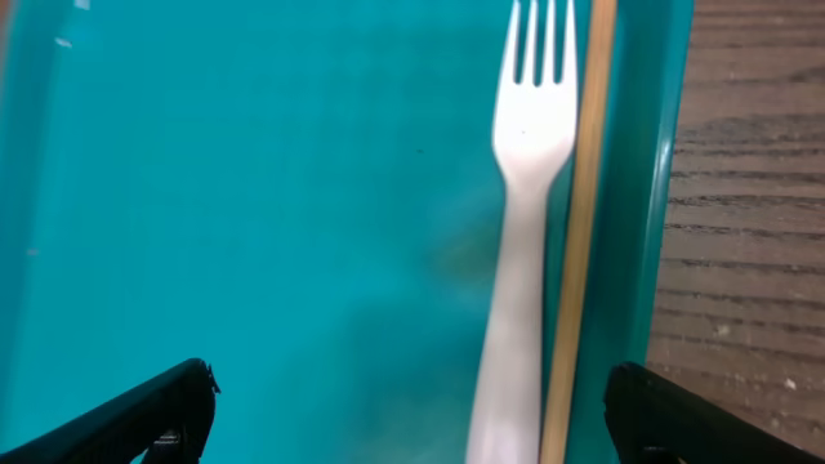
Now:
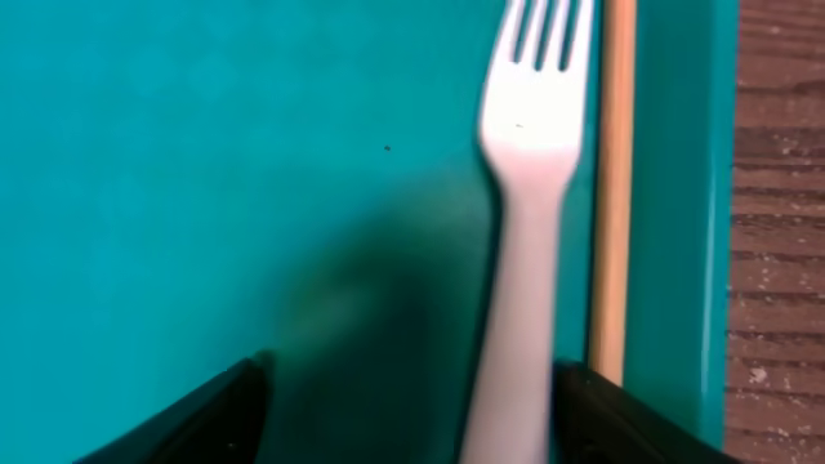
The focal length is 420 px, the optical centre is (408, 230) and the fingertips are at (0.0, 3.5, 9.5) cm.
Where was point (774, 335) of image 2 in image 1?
[741, 299]
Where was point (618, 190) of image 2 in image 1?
[586, 177]
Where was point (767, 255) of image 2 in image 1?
[743, 231]
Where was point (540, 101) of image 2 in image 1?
[539, 110]
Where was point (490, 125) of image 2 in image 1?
[499, 136]
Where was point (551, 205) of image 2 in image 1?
[541, 193]
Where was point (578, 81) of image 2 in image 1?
[571, 89]
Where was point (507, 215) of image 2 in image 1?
[511, 203]
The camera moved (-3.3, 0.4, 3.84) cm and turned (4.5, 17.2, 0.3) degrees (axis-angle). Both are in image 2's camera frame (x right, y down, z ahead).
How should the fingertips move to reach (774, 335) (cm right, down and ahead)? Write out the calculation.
In image 1: (741, 299)
Lens distortion: small
With the camera's turn undone = (741, 299) rotated by (-4.5, -17.2, -0.3) degrees = (574, 318)
Shift in x = 574 - 774 = -200 px
Pixels from centre = 574 - 408 = 166 px
Depth = (focal length * move right - pixels from centre * move ahead) / shift = (420 * (-3.3) - 166 * 3.84) / (-200) = (-1386 - 637.44) / (-200) = -2023.44 / (-200) = 10.1 cm
Right of the camera = (x - centre x) * depth / focal length = (774 - 408) * 10.1 / 420 = 8.8 cm
Down from the camera = (y - centre y) * depth / focal length = (335 - 230) * 10.1 / 420 = 2.5 cm
From the fingertips = (right, down, depth) - fingertips = (8.8, 2.5, 10.1) - (0.0, 3.5, 9.5) = (8.8, -1.0, 0.6) cm
If I closed now, would that point be between the fingertips? no
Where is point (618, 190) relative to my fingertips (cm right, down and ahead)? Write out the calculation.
In image 1: (586, 177)
Lens distortion: small
With the camera's turn undone = (586, 177) rotated by (-4.5, -17.2, -0.3) degrees = (450, 213)
Shift in x = 450 - 618 = -168 px
Pixels from centre = 450 - 408 = 42 px
Depth = (focal length * move right - pixels from centre * move ahead) / shift = (420 * (-3.3) - 42 * 3.84) / (-168) = (-1386 - 161.28) / (-168) = -1547.28 / (-168) = 9.2 cm
Right of the camera = (x - centre x) * depth / focal length = (618 - 408) * 9.2 / 420 = 4.6 cm
Down from the camera = (y - centre y) * depth / focal length = (190 - 230) * 9.2 / 420 = -0.9 cm
From the fingertips = (right, down, depth) - fingertips = (4.6, -0.9, 9.2) - (0.0, 3.5, 9.5) = (4.6, -4.4, -0.3) cm
If I closed now, would that point be between the fingertips? no
